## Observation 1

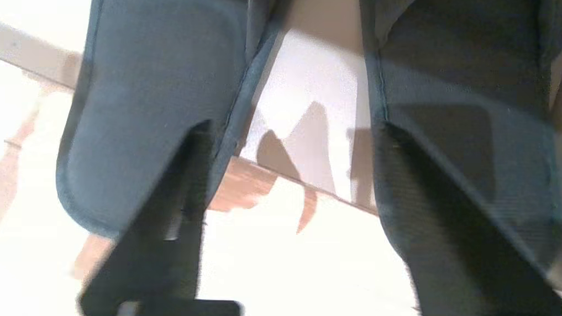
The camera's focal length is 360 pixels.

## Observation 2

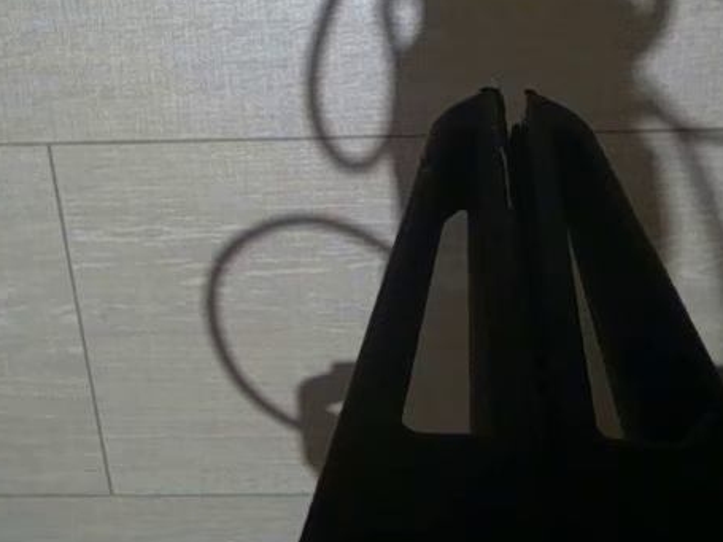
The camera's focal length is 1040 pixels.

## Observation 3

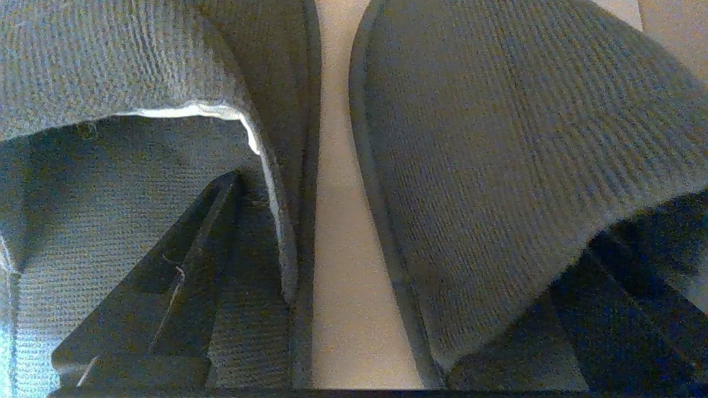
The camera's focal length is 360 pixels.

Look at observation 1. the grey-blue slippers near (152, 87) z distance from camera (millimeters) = 162
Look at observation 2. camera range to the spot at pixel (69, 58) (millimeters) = 448
